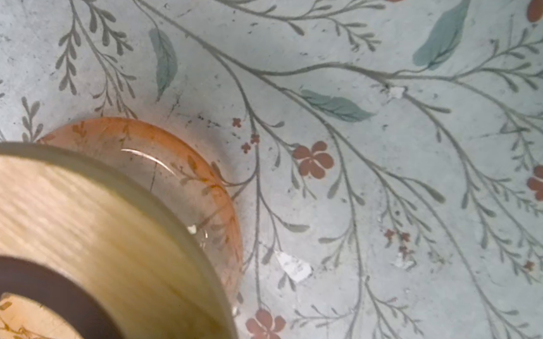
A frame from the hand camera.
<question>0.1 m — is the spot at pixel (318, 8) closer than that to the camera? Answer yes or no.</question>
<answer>No</answer>
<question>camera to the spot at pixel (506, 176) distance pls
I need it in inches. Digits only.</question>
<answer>7.6</answer>
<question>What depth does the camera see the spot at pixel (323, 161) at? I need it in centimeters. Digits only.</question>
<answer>18.4</answer>
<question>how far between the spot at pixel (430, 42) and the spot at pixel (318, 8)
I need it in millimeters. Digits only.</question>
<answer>44</answer>
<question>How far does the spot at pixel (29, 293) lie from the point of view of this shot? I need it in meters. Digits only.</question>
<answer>0.072</answer>
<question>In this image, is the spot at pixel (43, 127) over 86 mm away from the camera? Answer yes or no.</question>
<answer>Yes</answer>
